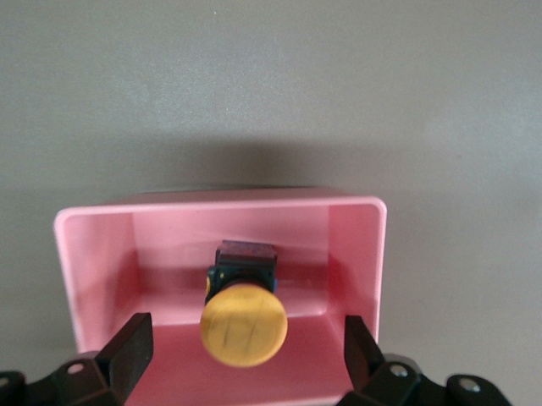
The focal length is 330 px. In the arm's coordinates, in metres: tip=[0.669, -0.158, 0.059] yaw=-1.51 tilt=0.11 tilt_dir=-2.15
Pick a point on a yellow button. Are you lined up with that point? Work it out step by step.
Yellow button: pixel (243, 323)
Spot straight below the gripper: (251, 323)
Gap right in the image: about -0.003 m
Gap up in the image: about 0.012 m
Image right, in the arm's axes = (cos(yaw), sin(yaw)) = (cos(-1.51), sin(-1.51)) = (0.061, -0.998)
Image up, in the arm's axes = (-sin(yaw), cos(yaw)) = (0.998, 0.061)
Move = gap right * image right + gap up * image up = -0.003 * (0.061, -0.998) + 0.012 * (0.998, 0.061) = (0.012, 0.004) m
Target = tip + move = (0.669, -0.158) + (0.012, 0.004) = (0.681, -0.154) m
Distance to move = sqrt(0.012^2 + 0.004^2) = 0.013 m
Lined up (within 0.02 m)? 0.013 < 0.02, so yes
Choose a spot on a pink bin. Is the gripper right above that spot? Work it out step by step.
Pink bin: pixel (80, 271)
Spot straight below the gripper: (251, 323)
Gap right in the image: about -0.075 m
Gap up in the image: about 0.034 m
Image right, in the arm's axes = (cos(yaw), sin(yaw)) = (cos(-1.51), sin(-1.51)) = (0.061, -0.998)
Image up, in the arm's axes = (-sin(yaw), cos(yaw)) = (0.998, 0.061)
Move = gap right * image right + gap up * image up = -0.075 * (0.061, -0.998) + 0.034 * (0.998, 0.061) = (0.029, 0.077) m
Target = tip + move = (0.669, -0.158) + (0.029, 0.077) = (0.698, -0.081) m
Distance to move = sqrt(0.029^2 + 0.077^2) = 0.082 m
Lined up (within 0.02 m)? 0.082 >= 0.02, so no
